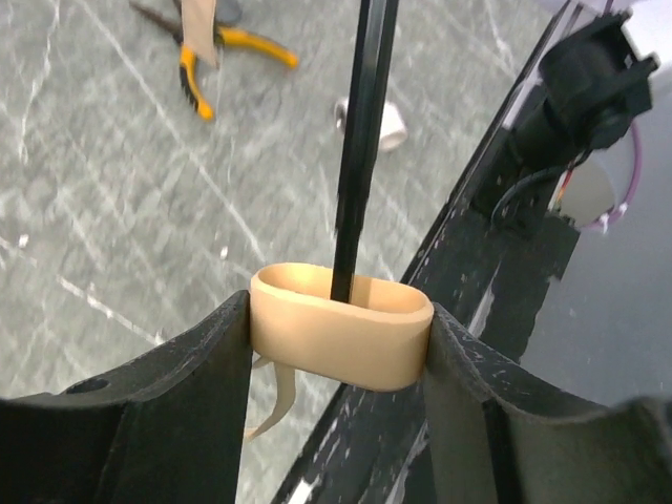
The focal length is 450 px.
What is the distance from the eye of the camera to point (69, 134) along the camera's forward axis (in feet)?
1.257

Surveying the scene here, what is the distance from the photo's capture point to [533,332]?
0.391 meters

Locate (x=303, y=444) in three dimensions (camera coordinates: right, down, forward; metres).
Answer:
(-0.023, 0.139, 0.327)

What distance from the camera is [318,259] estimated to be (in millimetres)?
383

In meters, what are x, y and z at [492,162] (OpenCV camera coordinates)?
(0.160, -0.091, 0.452)

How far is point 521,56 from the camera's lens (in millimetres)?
534

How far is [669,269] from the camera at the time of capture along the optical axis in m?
0.452

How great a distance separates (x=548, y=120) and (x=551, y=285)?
15.2cm

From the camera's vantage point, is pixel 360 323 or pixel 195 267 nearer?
pixel 360 323

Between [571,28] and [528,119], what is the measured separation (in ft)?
0.814

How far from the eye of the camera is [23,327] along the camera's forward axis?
323 millimetres

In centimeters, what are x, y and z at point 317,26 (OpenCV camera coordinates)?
(-1.9, -23.9, 48.3)

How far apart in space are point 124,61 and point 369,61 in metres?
0.393

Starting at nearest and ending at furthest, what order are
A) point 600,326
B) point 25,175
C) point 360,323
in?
point 360,323
point 25,175
point 600,326

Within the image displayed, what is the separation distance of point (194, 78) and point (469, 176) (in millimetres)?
274

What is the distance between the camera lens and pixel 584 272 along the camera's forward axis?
0.428 meters

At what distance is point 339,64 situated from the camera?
0.470 metres

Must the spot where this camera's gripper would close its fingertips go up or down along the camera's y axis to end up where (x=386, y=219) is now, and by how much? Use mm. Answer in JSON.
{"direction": "up", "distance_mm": 47}

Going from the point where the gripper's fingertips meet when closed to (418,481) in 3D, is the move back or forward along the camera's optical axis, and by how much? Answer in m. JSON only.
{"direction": "forward", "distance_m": 0.177}

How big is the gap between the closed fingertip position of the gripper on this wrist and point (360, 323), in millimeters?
29

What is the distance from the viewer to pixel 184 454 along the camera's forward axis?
3.40 inches

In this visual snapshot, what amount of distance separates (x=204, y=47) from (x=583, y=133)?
0.349 metres

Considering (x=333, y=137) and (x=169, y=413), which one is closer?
(x=169, y=413)

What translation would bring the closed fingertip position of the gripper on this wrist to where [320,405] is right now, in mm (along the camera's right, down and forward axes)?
(-14, 97, 190)

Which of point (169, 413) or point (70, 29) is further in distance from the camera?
point (70, 29)

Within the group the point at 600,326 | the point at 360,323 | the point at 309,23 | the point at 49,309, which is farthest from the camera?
the point at 309,23

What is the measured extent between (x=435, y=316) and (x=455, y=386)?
0.035 metres
